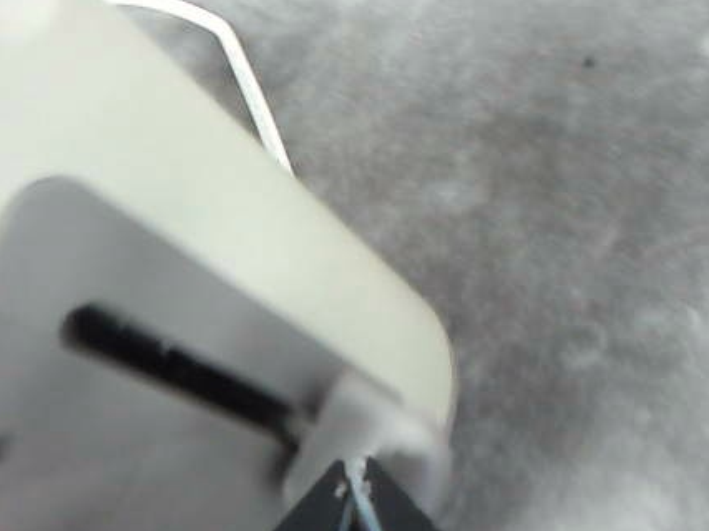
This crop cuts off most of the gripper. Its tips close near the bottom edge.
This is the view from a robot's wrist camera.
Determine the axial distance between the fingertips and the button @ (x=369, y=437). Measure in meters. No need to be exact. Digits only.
0.04
